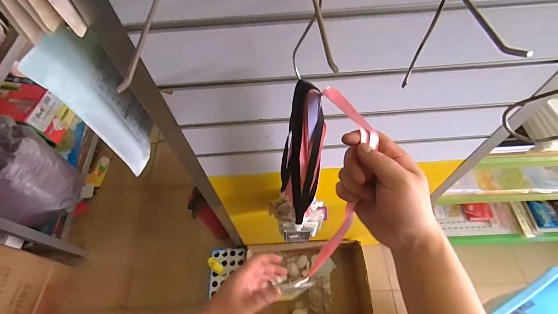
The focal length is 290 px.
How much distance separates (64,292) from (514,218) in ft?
6.918

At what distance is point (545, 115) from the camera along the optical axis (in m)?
0.738

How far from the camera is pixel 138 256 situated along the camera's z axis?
1.502 meters

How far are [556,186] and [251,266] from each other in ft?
3.775

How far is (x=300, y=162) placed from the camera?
46.9cm

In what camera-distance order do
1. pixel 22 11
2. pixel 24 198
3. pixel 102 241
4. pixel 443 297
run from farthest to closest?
pixel 102 241, pixel 24 198, pixel 22 11, pixel 443 297

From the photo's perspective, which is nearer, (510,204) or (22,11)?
(22,11)

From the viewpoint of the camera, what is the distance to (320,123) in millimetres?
405

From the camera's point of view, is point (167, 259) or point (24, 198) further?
point (167, 259)

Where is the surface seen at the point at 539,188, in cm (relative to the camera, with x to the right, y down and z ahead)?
(91.3, 10.9, 101.0)

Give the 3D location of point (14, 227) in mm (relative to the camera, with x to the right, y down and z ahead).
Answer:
(-1127, 299, 1226)

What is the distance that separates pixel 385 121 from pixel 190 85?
0.506 m

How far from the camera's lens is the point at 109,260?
1492mm

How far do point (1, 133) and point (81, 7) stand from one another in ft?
4.365

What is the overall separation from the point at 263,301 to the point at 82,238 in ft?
4.992

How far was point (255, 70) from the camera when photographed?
455mm

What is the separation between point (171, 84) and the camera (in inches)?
17.58

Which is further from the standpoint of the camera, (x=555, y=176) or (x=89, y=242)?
(x=89, y=242)

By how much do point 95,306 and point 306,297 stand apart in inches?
41.95

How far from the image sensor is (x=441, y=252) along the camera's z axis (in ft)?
0.907

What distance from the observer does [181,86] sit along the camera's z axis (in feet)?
1.497

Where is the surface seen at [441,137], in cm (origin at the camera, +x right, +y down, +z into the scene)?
(38.7, -4.6, 68.9)

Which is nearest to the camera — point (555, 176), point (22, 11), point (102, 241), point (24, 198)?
point (22, 11)
